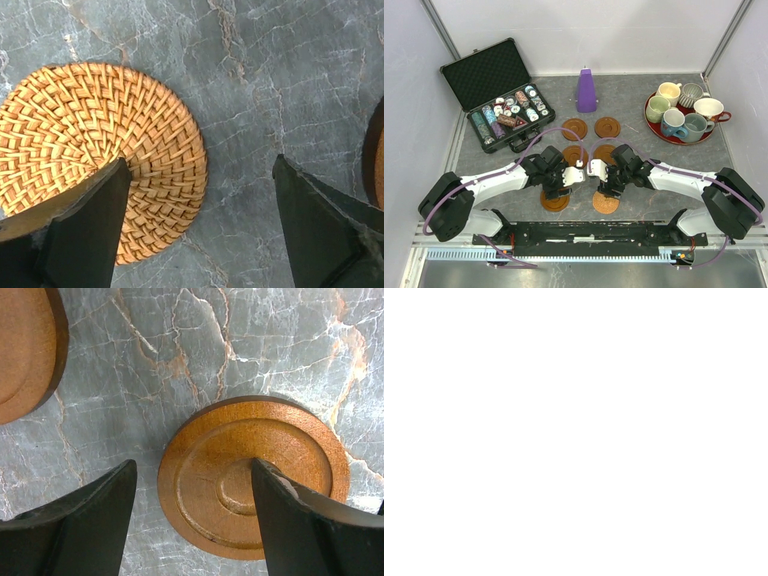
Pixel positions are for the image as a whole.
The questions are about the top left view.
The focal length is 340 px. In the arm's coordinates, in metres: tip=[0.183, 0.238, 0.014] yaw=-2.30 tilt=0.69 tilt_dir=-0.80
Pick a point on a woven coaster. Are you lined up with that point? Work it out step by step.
Woven coaster: pixel (78, 118)
Where the gripper would land if lowered vertically: (201, 160)
Offset right in the picture ≈ -0.054 m
Offset up in the picture ≈ 0.020 m
Picture right, in the arm's axes = (cos(yaw), sin(yaw)) = (cos(-2.30), sin(-2.30)) = (-0.666, -0.746)
Picture up, in the arm's axes = (-sin(yaw), cos(yaw)) = (0.746, -0.666)
Move = offset right × picture right + offset up × picture up = -0.054 × (-0.666, -0.746) + 0.020 × (0.746, -0.666) = (0.051, 0.027) m
Target = tip + move = (0.183, 0.238) + (0.051, 0.027) = (0.234, 0.265) m
Length of the move = √(0.051² + 0.027²) = 0.058 m
Lined up (within 0.02 m)? 0.058 ≥ 0.02, so no
